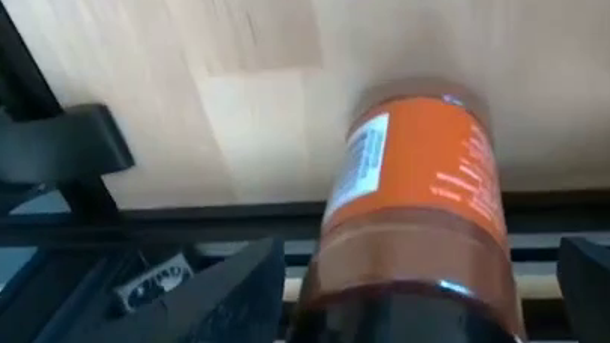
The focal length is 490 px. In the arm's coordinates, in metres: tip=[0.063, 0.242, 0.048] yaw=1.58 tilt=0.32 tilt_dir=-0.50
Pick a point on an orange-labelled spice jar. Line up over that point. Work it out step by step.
Orange-labelled spice jar: at (405, 239)
Spot straight below the gripper: (441, 127)
Error right in the picture ≈ -0.004 m
Error up in the picture ≈ 0.012 m, ignoring height (the point only appears below the landing spot because of the viewpoint)
Picture right, in the arm's axes = (cos(yaw), sin(yaw)) = (cos(1.58), sin(1.58)) = (-0.009, 1.000)
Picture up, in the arm's axes = (-sin(yaw), cos(yaw)) = (-1.000, -0.009)
Move = error right · picture right + error up · picture up = -0.004 · (-0.009, 1.000) + 0.012 · (-1.000, -0.009) = (-0.012, -0.004) m
Goal = tip + move = (0.063, 0.242) + (-0.012, -0.004) = (0.051, 0.238) m
Length of the move = √((-0.012)² + (-0.004)²) = 0.013 m
Lined up already (within 0.02 m)? 0.013 < 0.02, so yes
